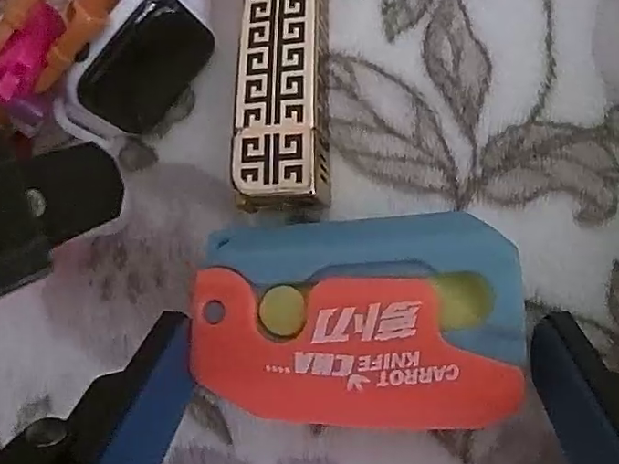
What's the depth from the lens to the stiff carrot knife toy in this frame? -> Depth: 3.9 inches.
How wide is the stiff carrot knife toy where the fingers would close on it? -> It's about 1.6 inches across.
